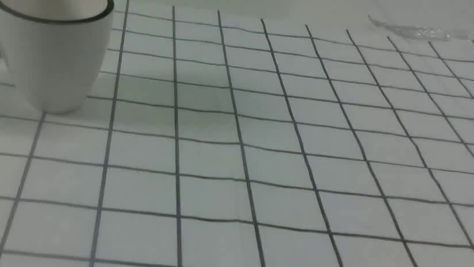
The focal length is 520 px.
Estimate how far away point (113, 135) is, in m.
0.363
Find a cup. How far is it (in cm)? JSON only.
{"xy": [51, 8], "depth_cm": 36.8}
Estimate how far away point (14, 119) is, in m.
0.359
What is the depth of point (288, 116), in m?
0.418
